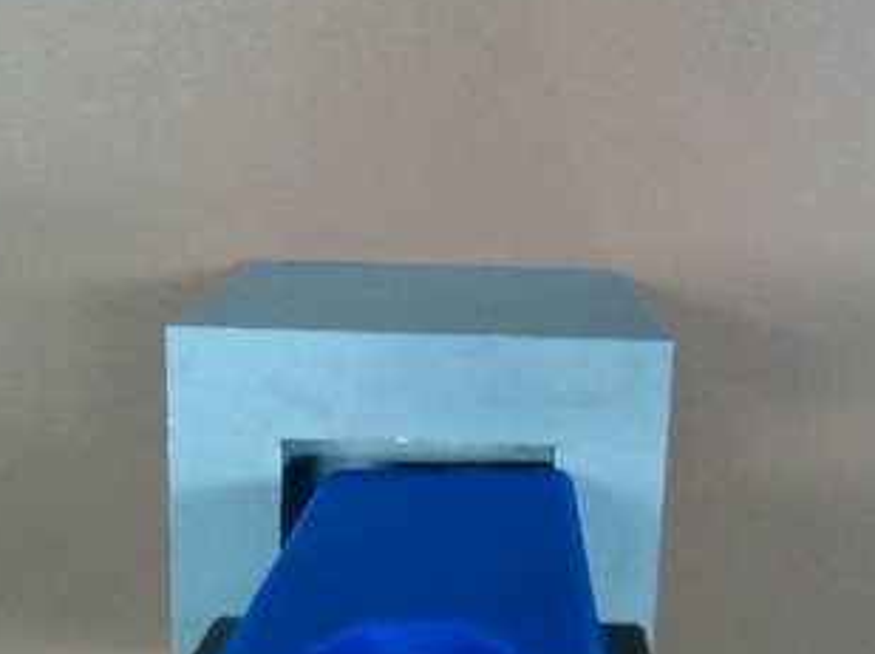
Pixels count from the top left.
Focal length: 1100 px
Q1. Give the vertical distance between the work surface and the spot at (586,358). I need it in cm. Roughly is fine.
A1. 8

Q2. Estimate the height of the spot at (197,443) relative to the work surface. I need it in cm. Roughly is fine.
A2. 8

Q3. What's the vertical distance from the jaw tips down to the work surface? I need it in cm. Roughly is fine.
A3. 12

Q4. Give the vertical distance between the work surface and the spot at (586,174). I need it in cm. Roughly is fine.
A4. 0

